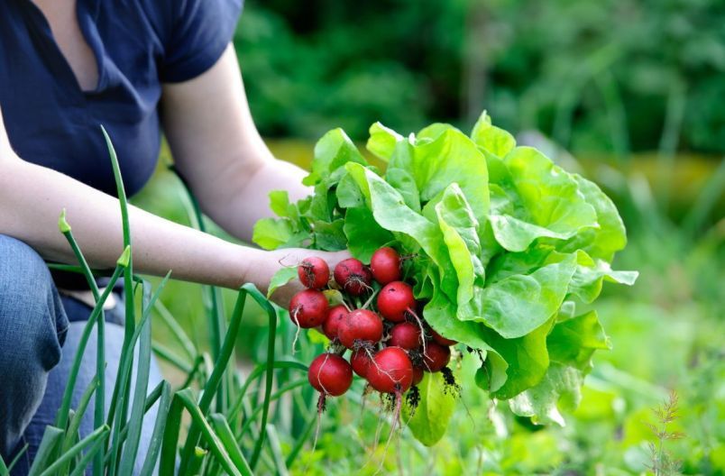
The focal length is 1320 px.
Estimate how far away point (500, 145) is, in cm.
116.3
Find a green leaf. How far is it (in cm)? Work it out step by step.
Position in the image: (405, 221)
Edge pixels: (351, 163), (456, 287)
Apparent span = sqrt((456 - 351)^2 + (287 - 163)^2) = 162 px
True span ≈ 12.6 cm
Depth = focal length * true span / apparent span = 1320 * 12.6 / 162 = 102.7 cm
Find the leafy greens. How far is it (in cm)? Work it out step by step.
Position in the image: (472, 250)
Edge pixels: (318, 144), (608, 342)
Apparent span = sqrt((608 - 318)^2 + (342 - 144)^2) = 351 px
True span ≈ 28.6 cm
Depth = focal length * true span / apparent span = 1320 * 28.6 / 351 = 107.6 cm
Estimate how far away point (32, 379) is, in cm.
109.3
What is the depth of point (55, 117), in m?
1.191
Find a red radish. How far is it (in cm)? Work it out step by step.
Position in the image: (390, 371)
Edge pixels: (388, 392), (394, 347)
Apparent span = sqrt((394 - 388)^2 + (392 - 347)^2) = 45 px
True span ≈ 3.4 cm
Depth = focal length * true span / apparent span = 1320 * 3.4 / 45 = 99.7 cm
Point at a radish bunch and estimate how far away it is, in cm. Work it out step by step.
Position in the image: (367, 326)
Edge pixels: (304, 260), (454, 382)
Apparent span = sqrt((454 - 304)^2 + (382 - 260)^2) = 193 px
True span ≈ 15.0 cm
Depth = focal length * true span / apparent span = 1320 * 15.0 / 193 = 102.6 cm
